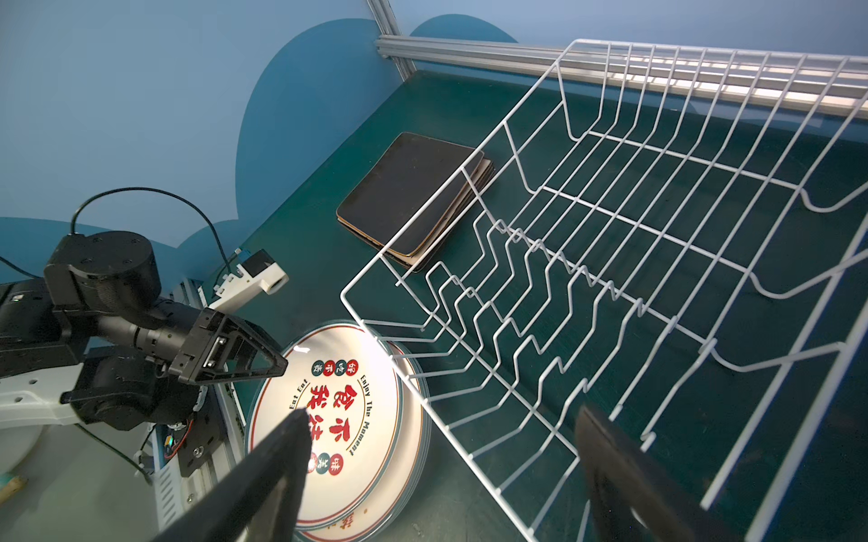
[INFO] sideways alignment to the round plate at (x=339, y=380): Left by 12.6 cm
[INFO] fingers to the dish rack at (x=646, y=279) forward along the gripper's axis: 21.8 cm
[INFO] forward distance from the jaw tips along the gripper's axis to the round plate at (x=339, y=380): 22.0 cm
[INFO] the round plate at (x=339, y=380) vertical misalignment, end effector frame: Down by 22.4 cm
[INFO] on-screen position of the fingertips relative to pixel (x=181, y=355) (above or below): Below
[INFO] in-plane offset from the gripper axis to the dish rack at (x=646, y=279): Right by 22.3 cm, then down by 8.0 cm
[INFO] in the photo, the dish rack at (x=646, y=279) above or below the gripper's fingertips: Above
